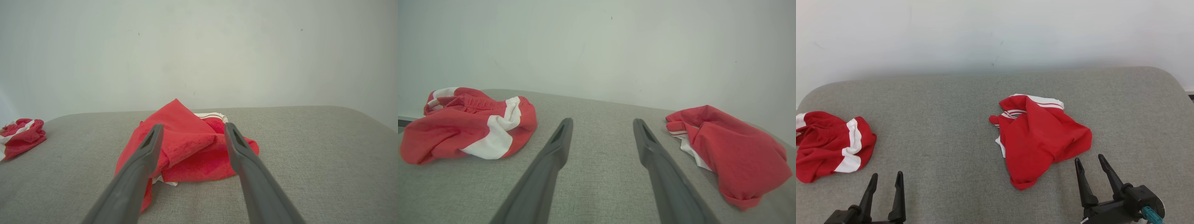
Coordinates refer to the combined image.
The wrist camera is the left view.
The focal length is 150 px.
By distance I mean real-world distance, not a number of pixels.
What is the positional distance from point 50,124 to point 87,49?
13.57 inches

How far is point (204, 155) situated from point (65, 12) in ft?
2.662

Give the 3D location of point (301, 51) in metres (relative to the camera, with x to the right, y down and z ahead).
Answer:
(0.348, -0.249, 0.503)

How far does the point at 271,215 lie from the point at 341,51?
67.8cm

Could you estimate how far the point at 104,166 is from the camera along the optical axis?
0.273 metres

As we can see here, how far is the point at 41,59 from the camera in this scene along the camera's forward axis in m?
0.676

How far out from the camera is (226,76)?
1.912 feet

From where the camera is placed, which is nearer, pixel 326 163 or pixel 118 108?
pixel 326 163

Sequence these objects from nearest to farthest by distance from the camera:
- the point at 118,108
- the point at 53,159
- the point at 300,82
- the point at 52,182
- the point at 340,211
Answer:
the point at 340,211 → the point at 52,182 → the point at 53,159 → the point at 300,82 → the point at 118,108

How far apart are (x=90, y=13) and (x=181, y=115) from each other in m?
0.631

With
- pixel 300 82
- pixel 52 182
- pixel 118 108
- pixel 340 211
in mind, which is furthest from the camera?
pixel 118 108

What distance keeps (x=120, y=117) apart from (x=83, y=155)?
176mm

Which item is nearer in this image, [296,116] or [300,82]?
[296,116]

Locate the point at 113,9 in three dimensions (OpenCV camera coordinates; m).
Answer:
(-0.316, -0.423, 0.539)

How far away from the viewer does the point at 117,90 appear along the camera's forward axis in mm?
687

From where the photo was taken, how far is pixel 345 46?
47.3cm

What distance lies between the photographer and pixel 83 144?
1.120 ft

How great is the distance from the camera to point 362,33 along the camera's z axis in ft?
1.467

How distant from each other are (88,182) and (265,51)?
611 millimetres

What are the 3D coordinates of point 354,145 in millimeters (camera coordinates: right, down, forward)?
(281, 39, 261)

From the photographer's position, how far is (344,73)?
1.669 feet

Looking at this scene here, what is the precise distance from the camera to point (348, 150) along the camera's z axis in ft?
0.825

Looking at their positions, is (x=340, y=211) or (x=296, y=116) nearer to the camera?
(x=340, y=211)
